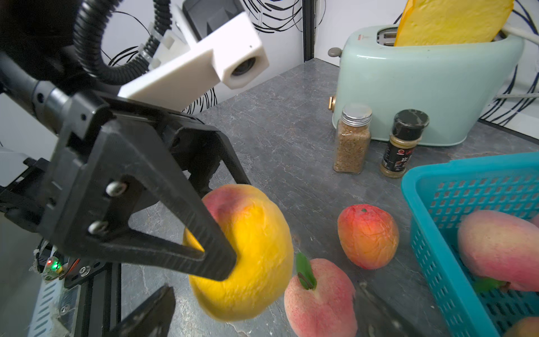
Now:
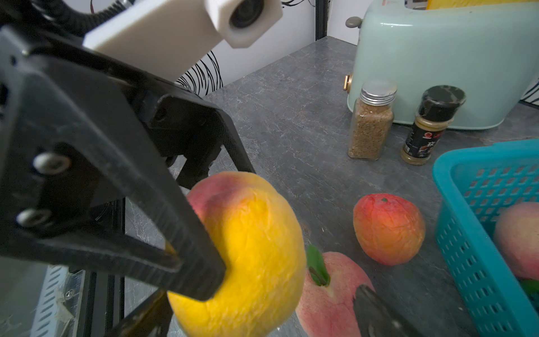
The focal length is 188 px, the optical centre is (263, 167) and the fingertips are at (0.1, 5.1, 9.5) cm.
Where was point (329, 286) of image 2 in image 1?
[316, 289]
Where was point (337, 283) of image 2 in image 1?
[322, 286]
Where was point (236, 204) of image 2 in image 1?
[240, 210]
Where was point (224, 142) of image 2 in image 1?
[224, 159]
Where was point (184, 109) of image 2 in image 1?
[192, 135]
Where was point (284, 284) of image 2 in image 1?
[277, 267]
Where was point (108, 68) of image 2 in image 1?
[137, 110]
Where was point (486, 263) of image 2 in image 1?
[444, 266]
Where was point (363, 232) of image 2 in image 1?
[346, 240]
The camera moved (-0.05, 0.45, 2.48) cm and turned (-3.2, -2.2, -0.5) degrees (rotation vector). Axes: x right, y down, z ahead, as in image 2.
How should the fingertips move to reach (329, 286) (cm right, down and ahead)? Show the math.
In image 1: (316, 289)
Lens distortion: small
With the camera's turn undone = (316, 289) rotated by (3.2, 2.2, 0.5) degrees = (321, 276)
Disparity in y = 276 - 286 = -10 px
Pixels from centre = 276 - 167 = 109 px
Depth = (focal length * move down - pixels from centre * move ahead) / disparity = (188 * 0.45 - 109 * 2.48) / (-10) = (84.6 - 270.32) / (-10) = -185.72 / (-10) = 18.6 cm
Right of the camera ~ 6.5 cm
Down from the camera ~ 11.0 cm
From the fingertips = (right, down, depth) - fingertips = (6.5, 11.0, 18.6) - (0.1, 5.1, 9.5) = (6.4, 5.9, 9.1) cm
If I closed now, would that point be between the fingertips? no
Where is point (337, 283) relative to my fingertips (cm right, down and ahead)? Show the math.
In image 1: (322, 286)
Lens distortion: small
With the camera's turn undone = (322, 286) rotated by (3.2, 2.2, 0.5) degrees = (327, 274)
Disparity in x = 327 - 337 = -10 px
Pixels from centre = 327 - 263 = 64 px
Depth = (focal length * move right - pixels from centre * move ahead) / disparity = (188 * (-0.05) - 64 * 2.48) / (-10) = (-9.4 - 158.72) / (-10) = -168.12 / (-10) = 16.8 cm
Right of the camera ~ 6.6 cm
Down from the camera ~ 9.6 cm
From the fingertips = (right, down, depth) - fingertips = (6.6, 9.6, 16.8) - (0.1, 5.1, 9.5) = (6.5, 4.5, 7.3) cm
If I closed now, would that point be between the fingertips? no
